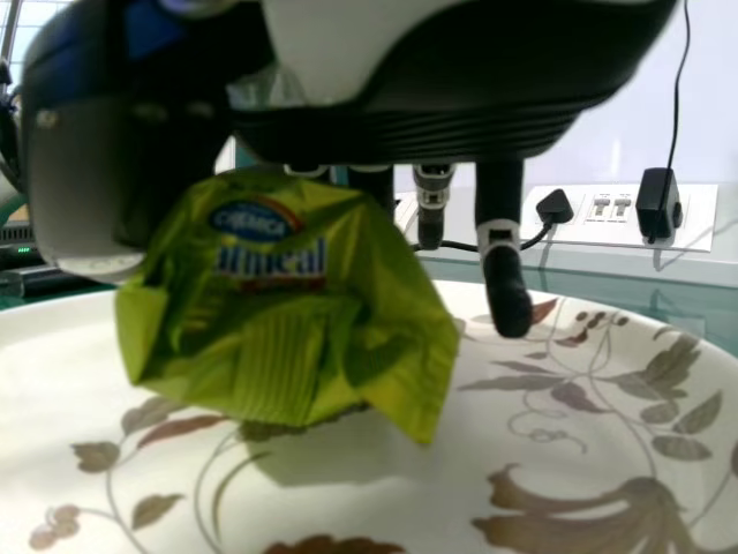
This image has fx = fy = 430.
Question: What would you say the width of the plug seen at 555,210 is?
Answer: 3.5 cm

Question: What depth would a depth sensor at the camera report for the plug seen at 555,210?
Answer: 44.0 cm

